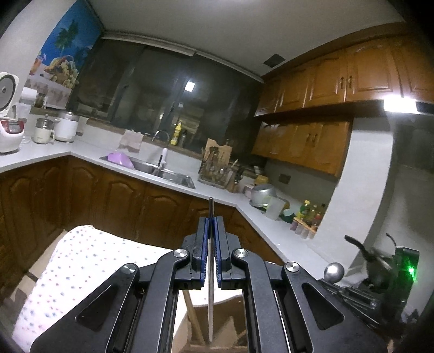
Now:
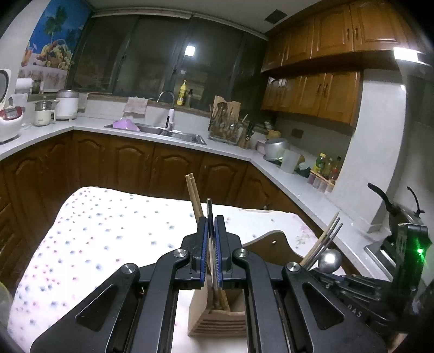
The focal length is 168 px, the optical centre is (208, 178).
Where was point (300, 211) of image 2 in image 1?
[279, 259]
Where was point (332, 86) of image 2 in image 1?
[321, 135]
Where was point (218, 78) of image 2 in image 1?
[213, 120]
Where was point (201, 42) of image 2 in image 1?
[201, 80]
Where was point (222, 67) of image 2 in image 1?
[217, 109]
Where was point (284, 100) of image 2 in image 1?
[274, 147]
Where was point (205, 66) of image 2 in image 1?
[201, 107]
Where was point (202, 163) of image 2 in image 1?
[190, 206]
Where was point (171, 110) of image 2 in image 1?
[165, 150]
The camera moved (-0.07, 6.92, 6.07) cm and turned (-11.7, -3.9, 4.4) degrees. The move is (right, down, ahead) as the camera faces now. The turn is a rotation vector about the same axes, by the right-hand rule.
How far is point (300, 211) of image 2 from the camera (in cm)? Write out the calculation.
Match in image 1: (279, 259)
Lens distortion: too large to triangulate
Depth ≈ 65.8 cm
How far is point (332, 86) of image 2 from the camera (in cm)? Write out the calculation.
Match in image 1: (321, 135)
Lens distortion: too large to triangulate
Depth ≈ 74.8 cm
